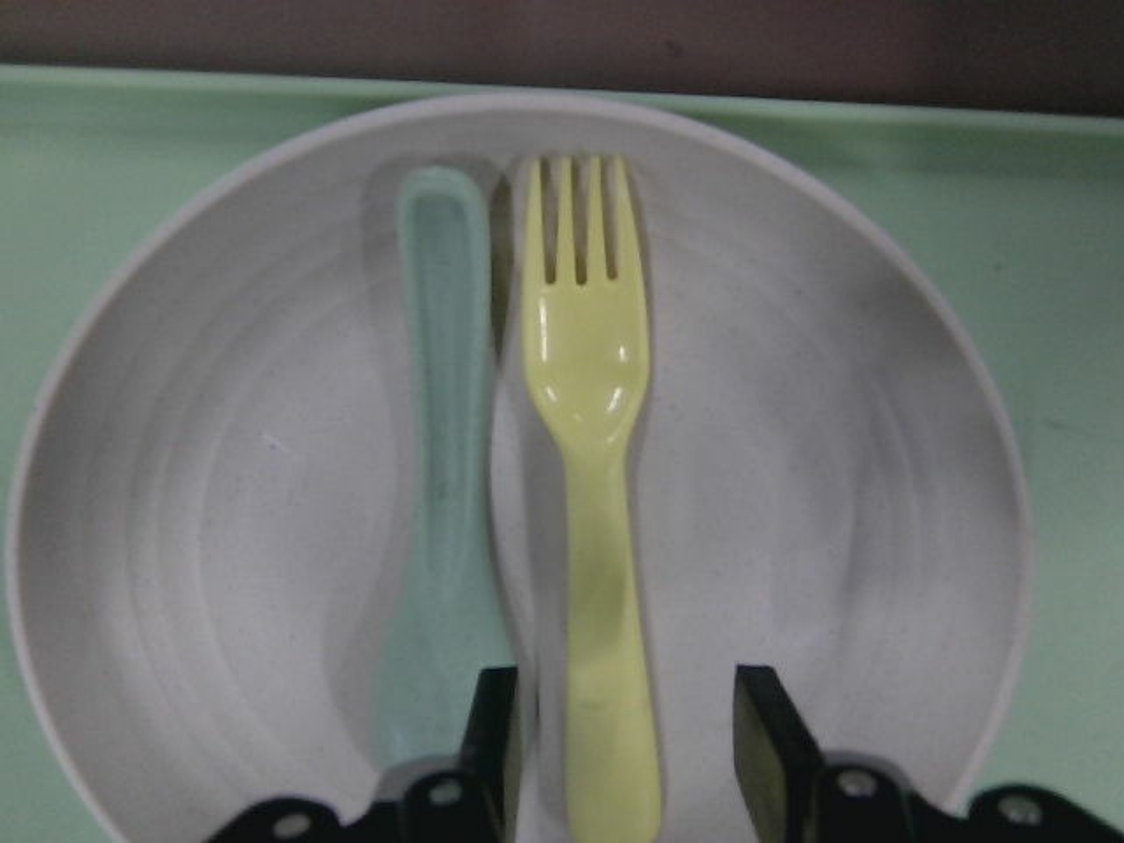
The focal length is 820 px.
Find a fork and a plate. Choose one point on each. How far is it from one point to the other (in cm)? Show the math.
Fork: at (587, 364), depth ~ 15.9 cm
Plate: at (208, 548), depth ~ 17.4 cm
Difference in the image plane ~ 8.9 cm
Depth difference = 17.4 - 15.9 = 1.5 cm
Straight-line distance = sqrt(difference in the image plane**2 + depth difference**2) = sqrt(8.9**2 + 1.5**2) = 9.0 cm
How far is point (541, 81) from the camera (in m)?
0.16
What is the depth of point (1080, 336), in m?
0.17
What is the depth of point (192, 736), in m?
0.18
